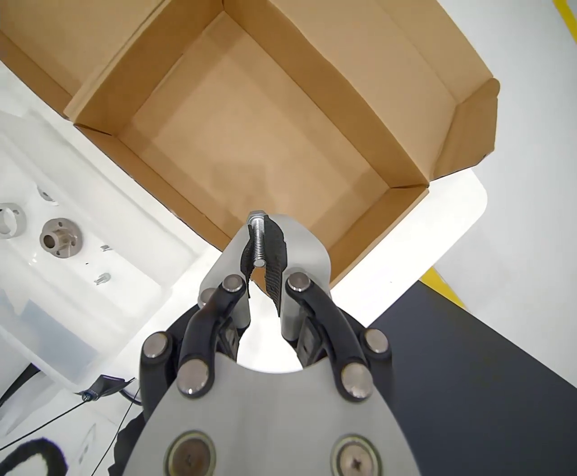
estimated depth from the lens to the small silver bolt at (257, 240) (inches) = 4.9
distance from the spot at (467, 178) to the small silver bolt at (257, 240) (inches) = 13.7
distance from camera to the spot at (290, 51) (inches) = 8.8
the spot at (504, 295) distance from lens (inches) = 45.8
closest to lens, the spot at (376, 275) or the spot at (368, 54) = spot at (368, 54)
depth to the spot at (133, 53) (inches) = 7.9
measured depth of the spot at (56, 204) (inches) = 11.1
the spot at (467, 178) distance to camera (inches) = 11.7
